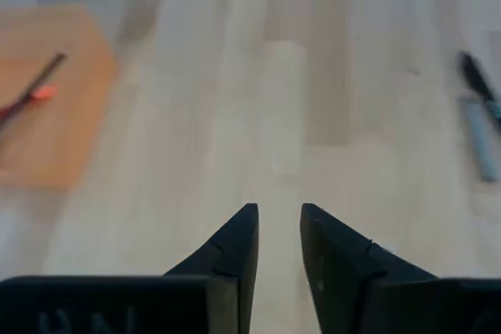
**Question:** Someone directly in front of the camera, looking back at it, wants to face the grey-blue crayon. Should they turn left or right?
A) right B) left
**Answer:** B)

**Question:** For someone looking through this camera's viewfinder, is the grey-blue crayon on their right or left?
A) left B) right
**Answer:** B)

